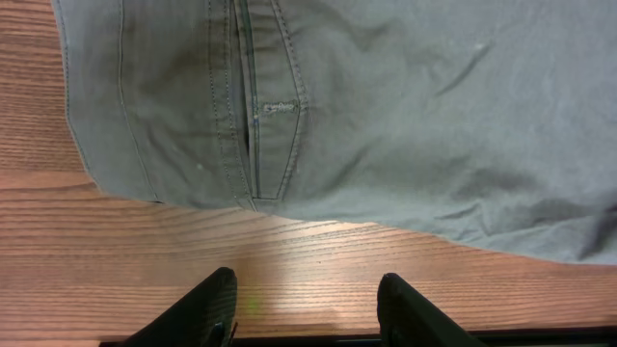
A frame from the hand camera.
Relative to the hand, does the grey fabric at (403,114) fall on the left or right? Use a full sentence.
Relative to the gripper, the grey fabric at (403,114) is on the right.
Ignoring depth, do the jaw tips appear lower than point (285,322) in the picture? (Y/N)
N.
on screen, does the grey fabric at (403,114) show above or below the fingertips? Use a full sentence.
The grey fabric at (403,114) appears above the fingertips in the image.
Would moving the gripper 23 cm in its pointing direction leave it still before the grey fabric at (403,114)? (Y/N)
N
